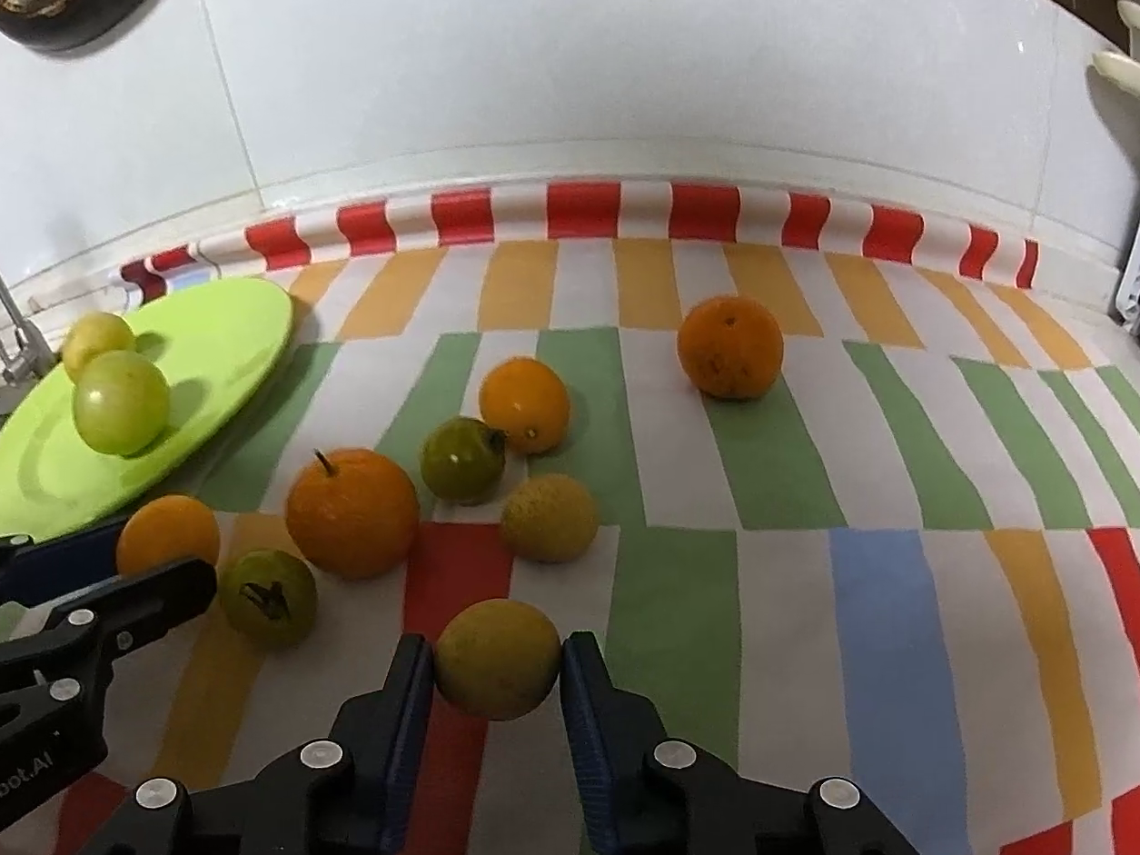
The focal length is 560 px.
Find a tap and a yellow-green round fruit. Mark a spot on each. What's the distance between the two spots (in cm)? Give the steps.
Tap: pixel (35, 358), depth ≈ 34.3 cm
Yellow-green round fruit: pixel (495, 666), depth ≈ 10.9 cm
Offset in the image plane ≈ 41.7 cm
Depth offset = 34.3 − 10.9 = 23.4 cm
Straight-line distance = √(offset in the image plane² + depth offset²) = √(41.7² + 23.4²) = 47.8 cm
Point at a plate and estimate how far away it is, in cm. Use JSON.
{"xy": [217, 338], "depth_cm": 28.7}
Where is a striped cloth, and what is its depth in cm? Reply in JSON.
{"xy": [929, 571], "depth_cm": 14.1}
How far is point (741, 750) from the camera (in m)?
0.120
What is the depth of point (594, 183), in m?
0.290
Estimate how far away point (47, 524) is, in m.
0.193
